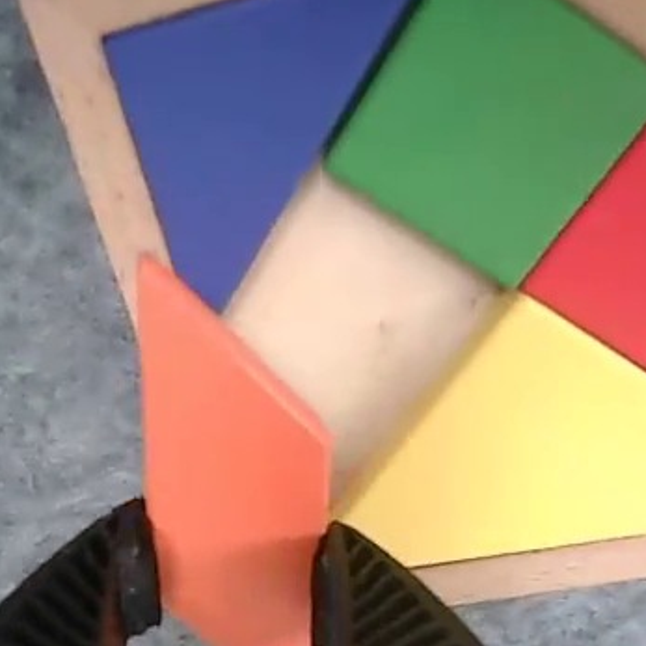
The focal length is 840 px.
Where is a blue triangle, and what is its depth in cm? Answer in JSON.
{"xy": [242, 112], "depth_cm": 13.2}
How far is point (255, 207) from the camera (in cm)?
13.9
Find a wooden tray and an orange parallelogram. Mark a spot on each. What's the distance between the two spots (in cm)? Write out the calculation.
Wooden tray: at (105, 151), depth ~ 13.6 cm
Orange parallelogram: at (229, 503), depth ~ 12.9 cm
Offset across the image ~ 6.0 cm
Depth offset = 13.6 - 12.9 = 0.7 cm
Distance = sqrt(offset across the image**2 + depth offset**2) = sqrt(6.0**2 + 0.7**2) = 6.0 cm
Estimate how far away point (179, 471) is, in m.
0.128
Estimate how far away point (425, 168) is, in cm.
13.4
